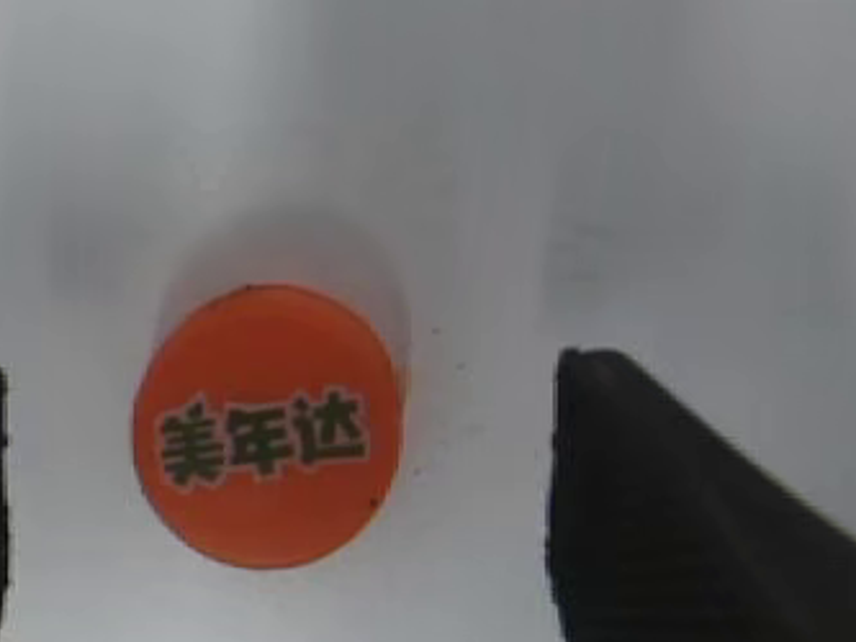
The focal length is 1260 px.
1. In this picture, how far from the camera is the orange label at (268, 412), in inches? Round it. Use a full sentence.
Looking through the camera, the orange label at (268, 412) is about 5 in away.
